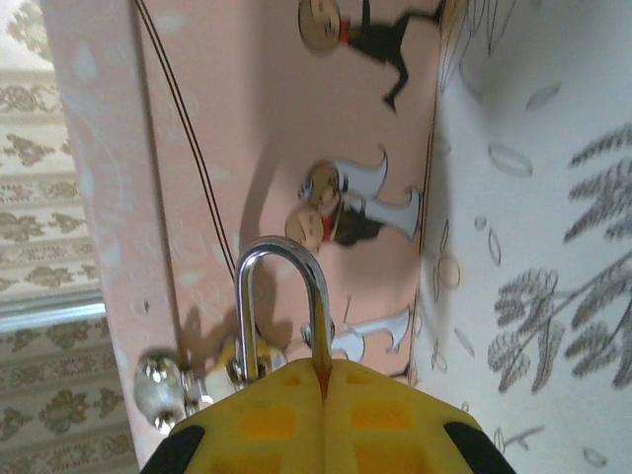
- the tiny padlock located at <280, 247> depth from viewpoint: 8 cm.
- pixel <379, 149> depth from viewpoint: 10 cm.
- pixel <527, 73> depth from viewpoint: 7 cm.
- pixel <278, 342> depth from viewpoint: 11 cm.
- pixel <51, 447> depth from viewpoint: 60 cm.
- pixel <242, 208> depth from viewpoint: 9 cm.
